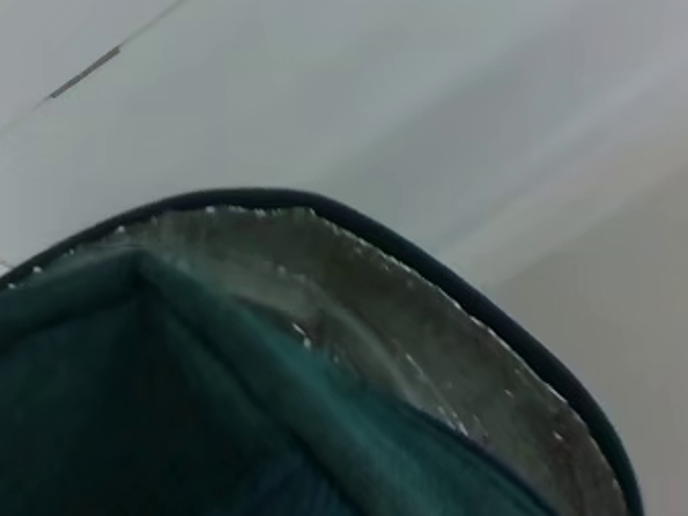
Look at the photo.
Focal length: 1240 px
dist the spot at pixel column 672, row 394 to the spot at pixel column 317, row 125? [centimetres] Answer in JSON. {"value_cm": 92}
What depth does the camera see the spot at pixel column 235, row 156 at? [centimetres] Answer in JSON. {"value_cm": 83}
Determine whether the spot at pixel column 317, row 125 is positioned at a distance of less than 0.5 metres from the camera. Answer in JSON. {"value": false}
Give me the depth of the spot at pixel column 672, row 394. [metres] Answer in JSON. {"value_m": 1.64}
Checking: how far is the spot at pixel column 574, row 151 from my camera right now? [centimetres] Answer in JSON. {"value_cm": 130}
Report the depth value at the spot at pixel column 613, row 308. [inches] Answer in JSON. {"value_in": 66}
